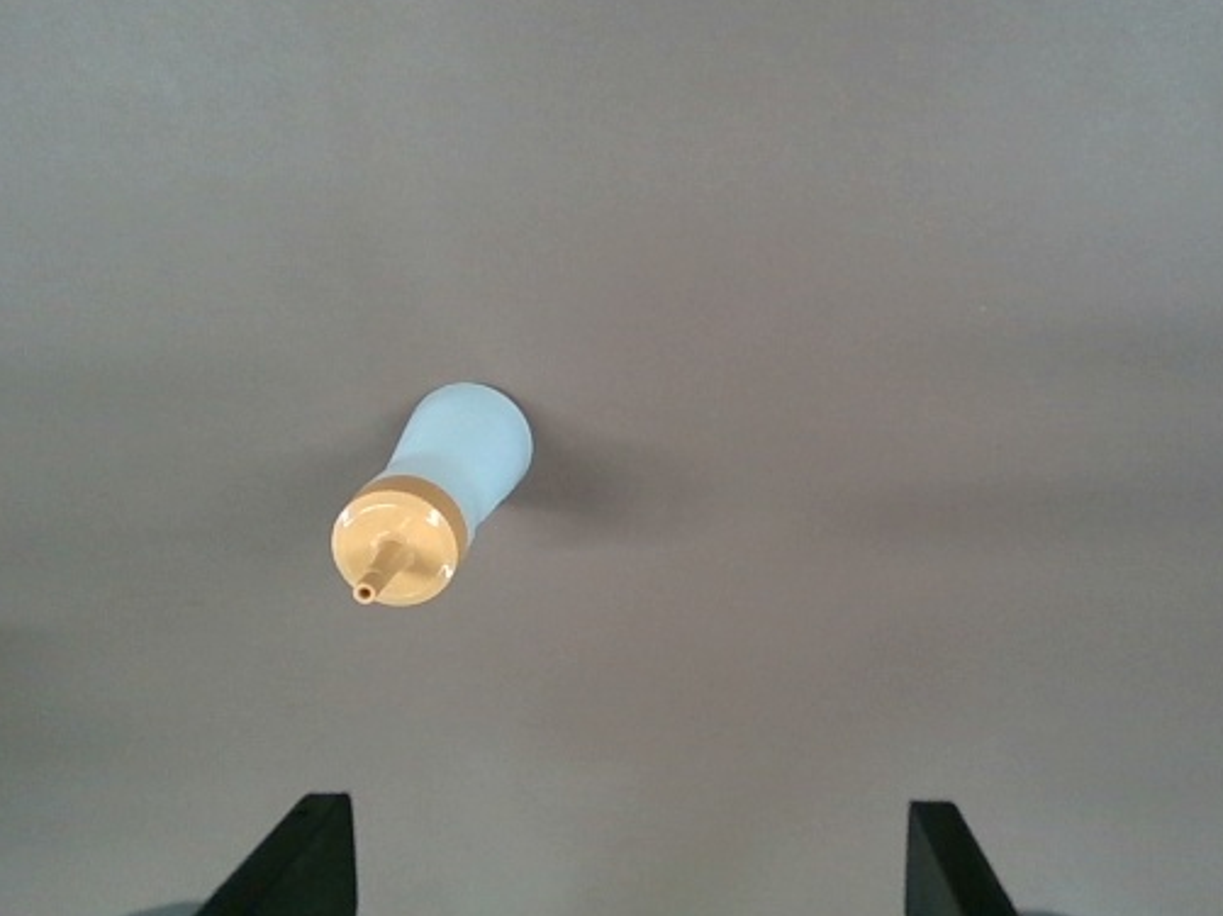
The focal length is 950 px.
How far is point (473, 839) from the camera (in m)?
0.634
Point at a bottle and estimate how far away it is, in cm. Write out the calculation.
Pixel: (405, 532)
Endpoints: (387, 467), (475, 529)
Size in pixels = sqrt((475 - 387)**2 + (529 - 467)**2) = 108 px
True size ~ 4.7 cm
Depth = focal length * true size / size in pixels = 950 * 4.7 / 108 = 41.3 cm
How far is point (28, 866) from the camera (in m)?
0.635
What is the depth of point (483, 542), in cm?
56.4
